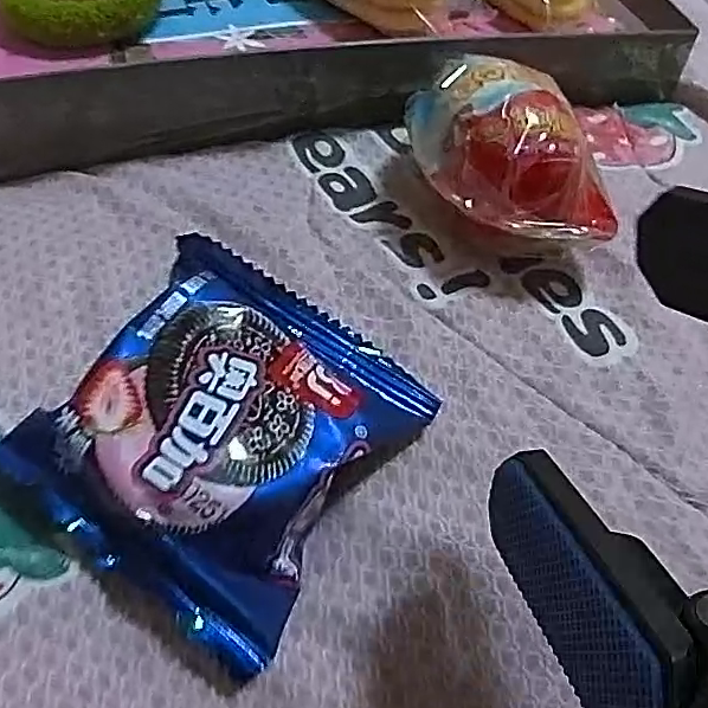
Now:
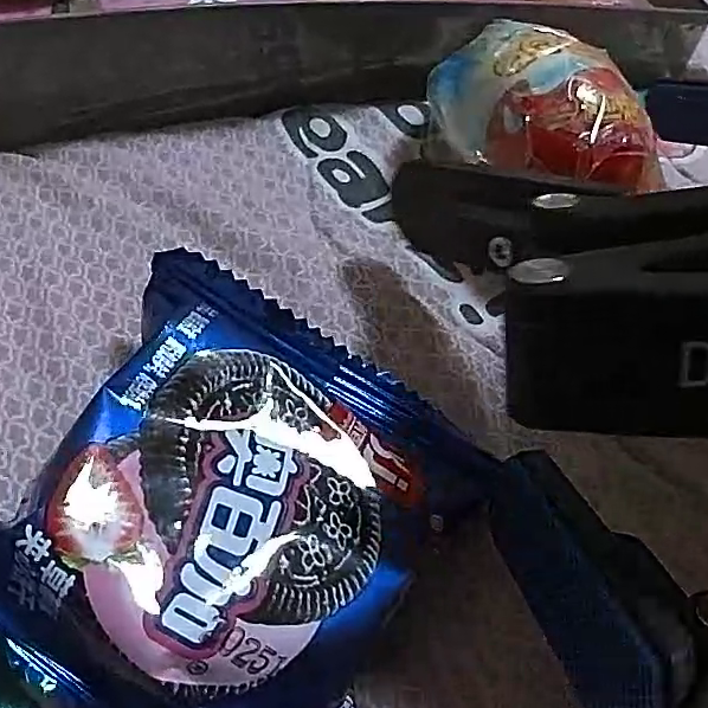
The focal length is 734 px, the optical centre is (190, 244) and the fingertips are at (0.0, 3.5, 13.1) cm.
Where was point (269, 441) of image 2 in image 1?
[239, 364]
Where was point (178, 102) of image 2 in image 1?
[211, 130]
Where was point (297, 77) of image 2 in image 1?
[312, 107]
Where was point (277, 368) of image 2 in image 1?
[253, 315]
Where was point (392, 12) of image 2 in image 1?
[392, 50]
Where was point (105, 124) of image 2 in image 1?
[151, 149]
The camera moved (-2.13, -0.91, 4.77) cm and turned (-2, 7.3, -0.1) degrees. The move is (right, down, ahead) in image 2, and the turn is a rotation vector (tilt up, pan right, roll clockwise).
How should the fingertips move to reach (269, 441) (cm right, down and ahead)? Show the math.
Same point in image 1: (239, 364)
Lens distortion: small
Without the rotation = (239, 364) rotated by (2, -7.3, 0.1) degrees = (145, 338)
Disparity in x = 145 − 269 = -124 px
Pixels from centre = 145 − 190 = -45 px
Depth = (focal length × move right − pixels from centre × move ahead) / disparity = (734 × (-2.13) − (-45) × 4.77) / (-124) = (-1563.42 − (-214.65)) / (-124) = -1348.77 / (-124) = 10.9 cm
Right of the camera = (x − centre x) × depth / focal length = (269 − 190) × 10.9 / 734 = 1.2 cm
Down from the camera = (y − centre y) × depth / focal length = (441 − 244) × 10.9 / 734 = 2.9 cm
Offset = (right, down, depth) − fingertips = (1.2, 2.9, 10.9) − (0.0, 3.5, 13.1) = (1.2, -0.6, -2.2) cm
Between the fingers? maybe
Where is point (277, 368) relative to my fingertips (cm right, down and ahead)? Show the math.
Same point in image 1: (253, 315)
Lens distortion: small
Without the rotation = (253, 315) rotated by (2, -7.3, 0.1) degrees = (159, 289)
Disparity in x = 159 − 277 = -118 px
Pixels from centre = 159 − 190 = -31 px
Depth = (focal length × move right − pixels from centre × move ahead) / disparity = (734 × (-2.13) − (-31) × 4.77) / (-118) = (-1563.42 − (-147.87)) / (-118) = -1415.55 / (-118) = 12.0 cm
Right of the camera = (x − centre x) × depth / focal length = (277 − 190) × 12.0 / 734 = 1.4 cm
Down from the camera = (y − centre y) × depth / focal length = (368 − 244) × 12.0 / 734 = 2.0 cm
Offset = (right, down, depth) − fingertips = (1.4, 2.0, 12.0) − (0.0, 3.5, 13.1) = (1.4, -1.5, -1.1) cm
Between the fingers? maybe
